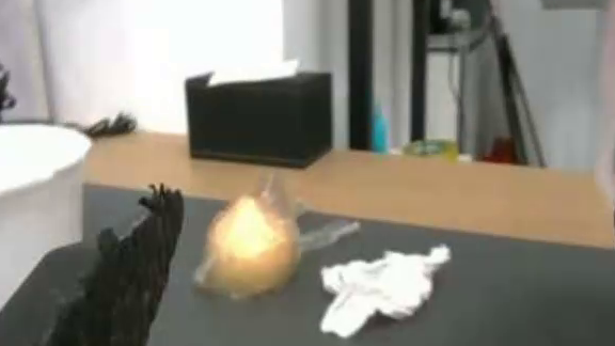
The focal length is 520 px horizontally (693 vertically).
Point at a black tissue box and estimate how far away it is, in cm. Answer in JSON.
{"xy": [262, 121], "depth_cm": 80.9}
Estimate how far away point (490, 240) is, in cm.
53.9
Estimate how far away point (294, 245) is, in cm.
46.3
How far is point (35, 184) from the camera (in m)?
0.384
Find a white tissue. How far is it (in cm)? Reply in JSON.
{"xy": [390, 286], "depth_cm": 41.8}
